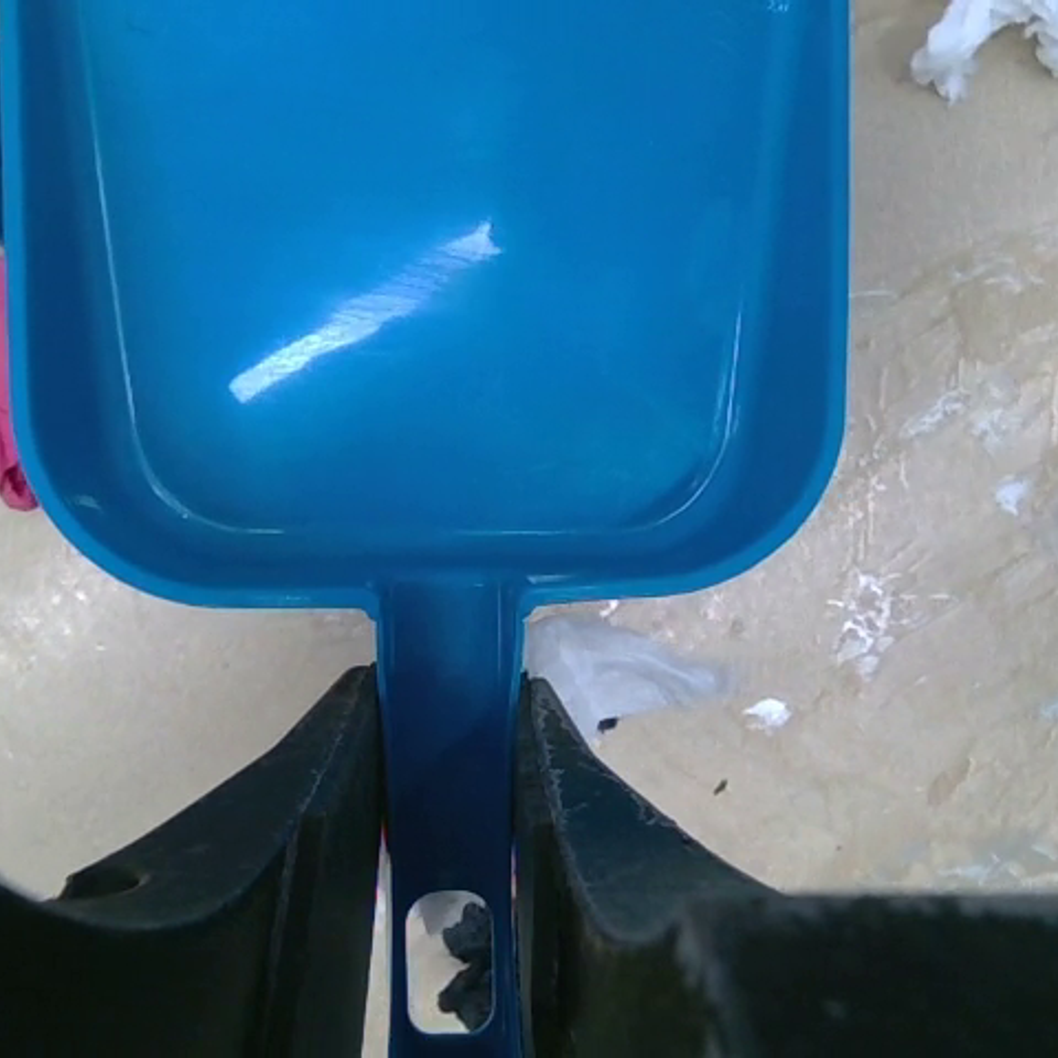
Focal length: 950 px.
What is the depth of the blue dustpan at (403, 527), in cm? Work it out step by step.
Physical size ≈ 10.7 cm
Edges: (62, 527), (794, 527)
Apparent size = 794 - 62 = 732 px
Distance = focal length · physical size / apparent size = 950 · 10.7 / 732 = 13.9 cm
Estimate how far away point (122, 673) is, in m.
0.223
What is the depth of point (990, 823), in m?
0.233
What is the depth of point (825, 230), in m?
0.139
